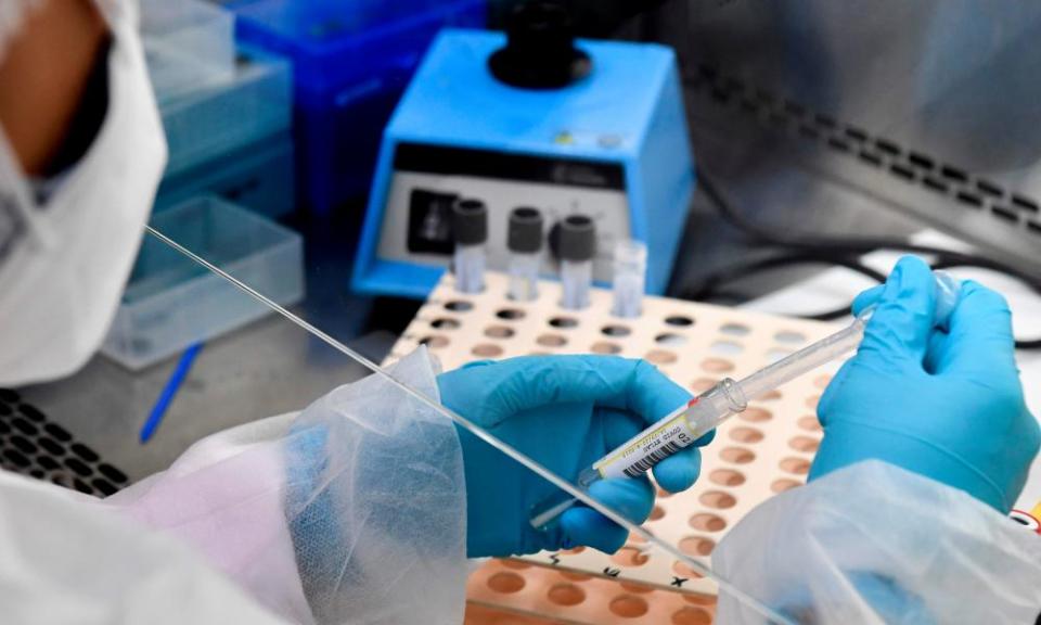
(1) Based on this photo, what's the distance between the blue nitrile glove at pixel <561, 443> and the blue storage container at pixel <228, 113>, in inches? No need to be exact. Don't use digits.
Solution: Fourteen inches.
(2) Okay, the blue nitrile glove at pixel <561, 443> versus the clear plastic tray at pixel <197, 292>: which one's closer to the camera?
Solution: The blue nitrile glove.
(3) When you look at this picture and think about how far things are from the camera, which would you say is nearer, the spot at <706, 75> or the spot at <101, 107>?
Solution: The spot at <101, 107>.
